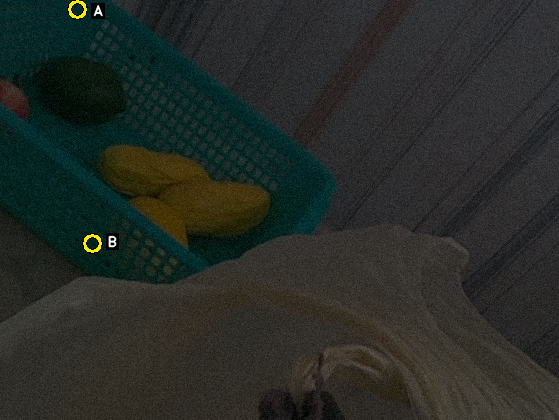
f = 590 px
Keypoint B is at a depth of 17.6 in.
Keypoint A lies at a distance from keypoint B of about 11.7 in.
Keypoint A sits 24.3 in from the camera.
